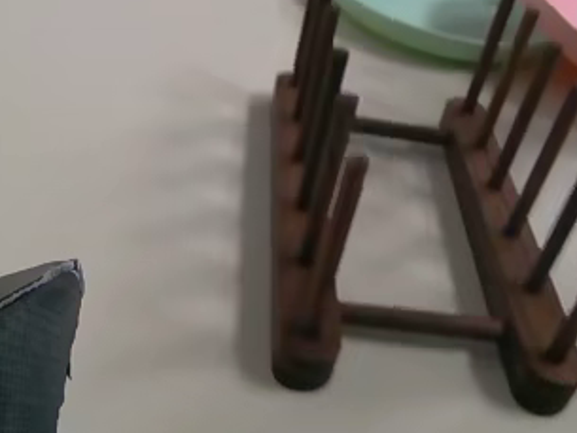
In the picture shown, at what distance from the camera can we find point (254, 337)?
0.293 meters

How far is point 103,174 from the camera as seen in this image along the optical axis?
1.160ft

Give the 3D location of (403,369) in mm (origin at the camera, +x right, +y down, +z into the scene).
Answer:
(46, 61, 295)

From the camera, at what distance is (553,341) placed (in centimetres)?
28.6

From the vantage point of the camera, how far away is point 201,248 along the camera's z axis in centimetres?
32.7

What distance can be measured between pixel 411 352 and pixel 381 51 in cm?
27.3

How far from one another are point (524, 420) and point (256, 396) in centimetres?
10.5

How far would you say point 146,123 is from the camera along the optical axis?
15.47 inches

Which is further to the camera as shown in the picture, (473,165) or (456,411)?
(473,165)

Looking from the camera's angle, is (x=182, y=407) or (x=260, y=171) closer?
(x=182, y=407)

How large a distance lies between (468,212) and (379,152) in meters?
0.063

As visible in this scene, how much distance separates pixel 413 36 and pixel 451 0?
0.421 ft

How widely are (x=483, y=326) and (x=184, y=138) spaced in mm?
179

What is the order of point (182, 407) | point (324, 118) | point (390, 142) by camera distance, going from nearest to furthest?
point (182, 407) < point (324, 118) < point (390, 142)

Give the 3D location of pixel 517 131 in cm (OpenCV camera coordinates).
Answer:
(11.3, -4.2, 37.0)

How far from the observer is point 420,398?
0.935 feet

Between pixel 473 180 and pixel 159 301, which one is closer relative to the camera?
pixel 159 301

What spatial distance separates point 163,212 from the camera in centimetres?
34.0

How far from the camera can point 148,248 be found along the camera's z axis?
1.050ft

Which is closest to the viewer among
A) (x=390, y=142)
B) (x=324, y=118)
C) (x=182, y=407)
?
(x=182, y=407)

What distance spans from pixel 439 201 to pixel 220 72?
155 millimetres

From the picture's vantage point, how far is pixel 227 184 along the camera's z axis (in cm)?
36.6

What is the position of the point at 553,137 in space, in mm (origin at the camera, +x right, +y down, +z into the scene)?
(117, -35, 331)
